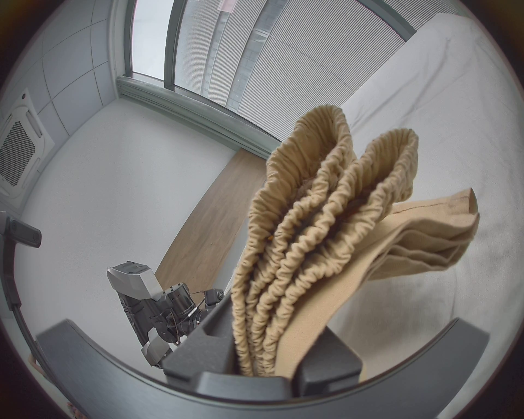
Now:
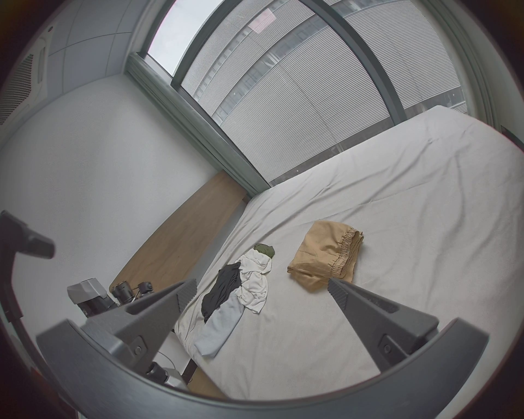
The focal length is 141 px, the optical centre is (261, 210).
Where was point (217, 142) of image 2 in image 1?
[225, 121]
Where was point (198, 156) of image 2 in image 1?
[213, 142]
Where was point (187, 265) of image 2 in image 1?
[222, 251]
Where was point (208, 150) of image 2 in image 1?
[220, 132]
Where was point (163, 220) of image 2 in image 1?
[191, 211]
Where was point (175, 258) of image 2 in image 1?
[208, 246]
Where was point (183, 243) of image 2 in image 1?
[214, 229]
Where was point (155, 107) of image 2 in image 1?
[158, 113]
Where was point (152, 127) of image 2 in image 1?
[161, 131]
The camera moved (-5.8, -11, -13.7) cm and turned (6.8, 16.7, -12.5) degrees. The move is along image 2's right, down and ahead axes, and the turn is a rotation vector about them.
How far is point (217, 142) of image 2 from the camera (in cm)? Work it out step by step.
In image 1: (225, 121)
Lens distortion: too large to triangulate
Depth ~ 126.1 cm
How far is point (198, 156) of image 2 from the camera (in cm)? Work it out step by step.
In image 1: (213, 142)
Lens distortion: too large to triangulate
Depth ~ 139.4 cm
